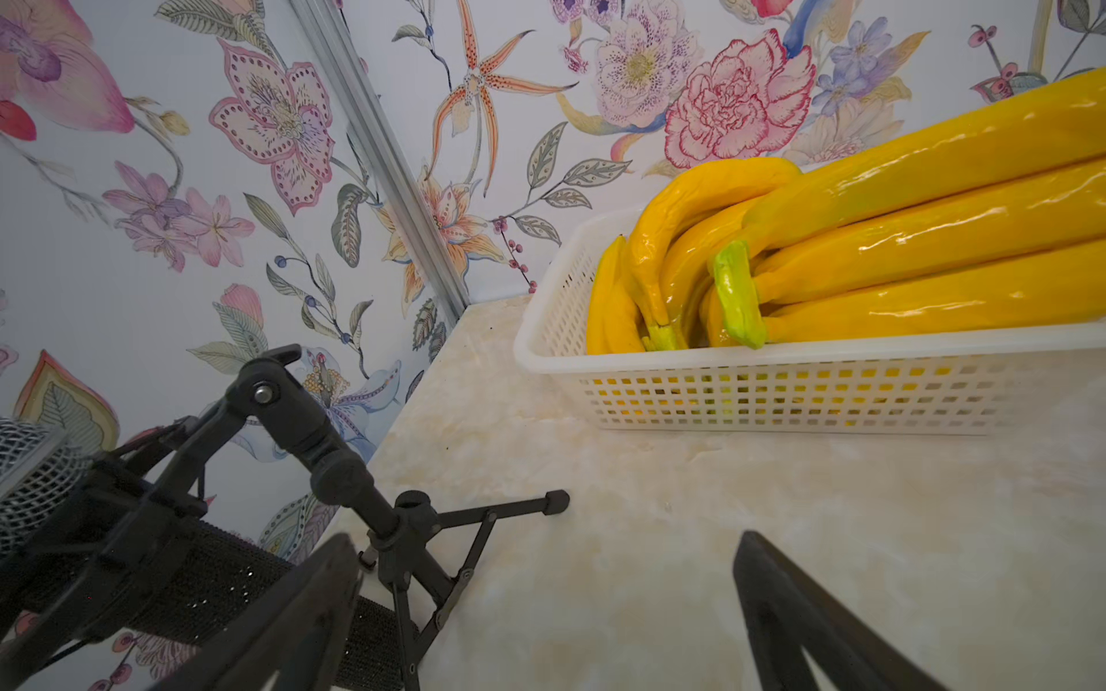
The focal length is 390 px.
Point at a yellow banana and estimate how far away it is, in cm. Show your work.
Position in the image: (962, 162)
Edge pixels: (918, 131), (938, 198)
Apparent span = √((938 − 918)² + (198 − 131)²) = 70 px
Physical span ≈ 3.4 cm
Depth = focal length × physical span ÷ apparent span = 390 × 3.4 ÷ 70 = 18.9 cm
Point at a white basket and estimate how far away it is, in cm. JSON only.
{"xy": [965, 382], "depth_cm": 20.2}
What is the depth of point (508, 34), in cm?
44.9
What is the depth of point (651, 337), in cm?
30.0
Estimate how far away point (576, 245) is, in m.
0.422
